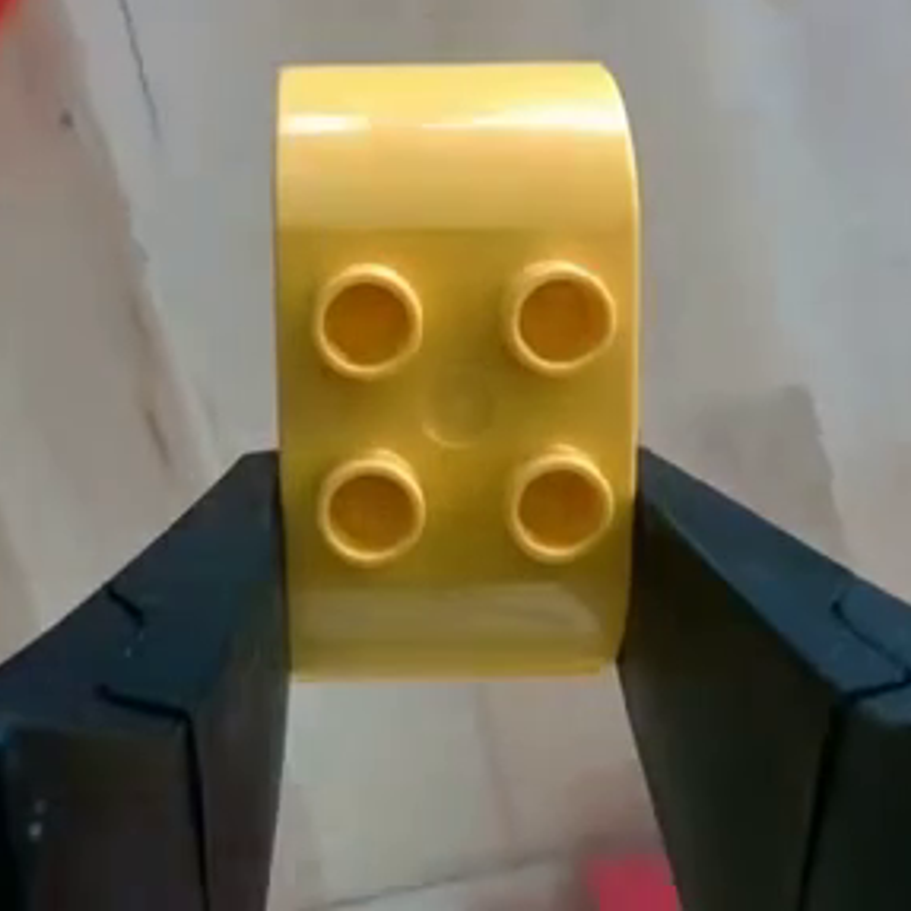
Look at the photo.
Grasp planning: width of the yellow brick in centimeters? Best guess: 3.1 cm.
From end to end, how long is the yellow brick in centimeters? around 5.6 cm
